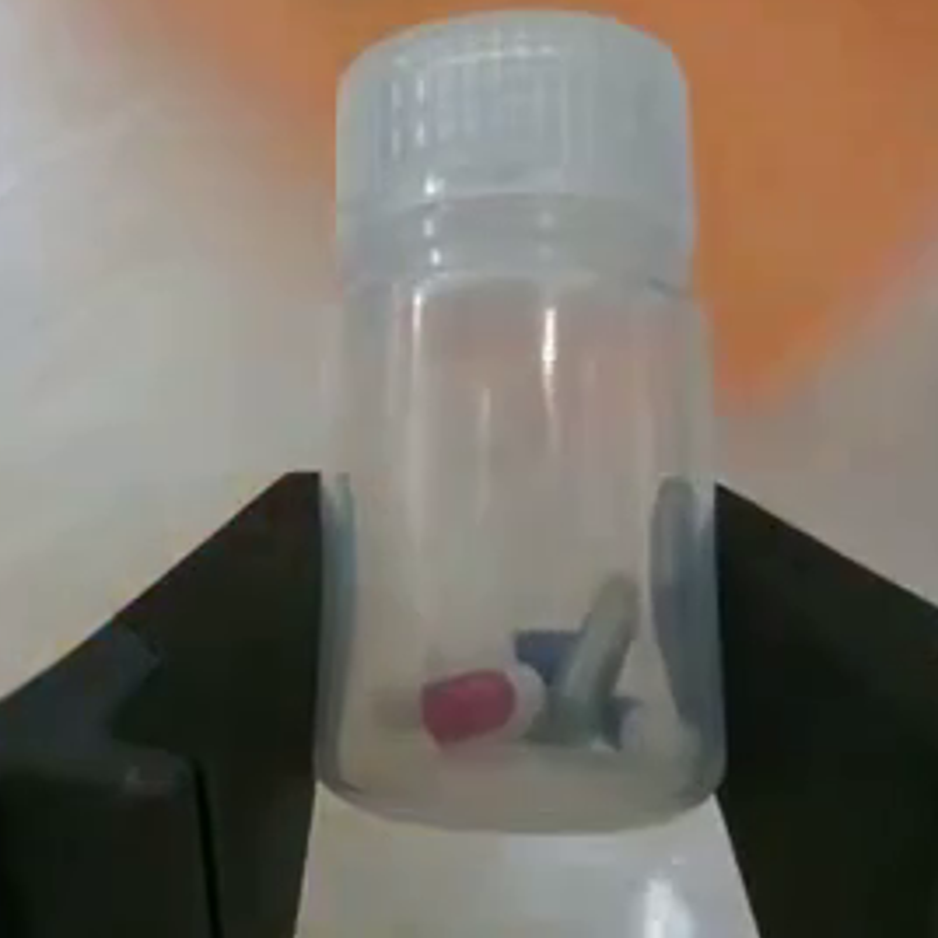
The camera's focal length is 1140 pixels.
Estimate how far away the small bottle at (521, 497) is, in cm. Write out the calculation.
Actual size ≈ 6.4 cm
Opposite edges: (521, 15), (521, 831)
Apparent size = 831 − 15 = 816 px
Distance = focal length × actual size ÷ apparent size = 1140 × 6.4 ÷ 816 = 8.9 cm
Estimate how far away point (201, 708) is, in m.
0.065
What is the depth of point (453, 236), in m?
0.091
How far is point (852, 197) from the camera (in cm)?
31.3
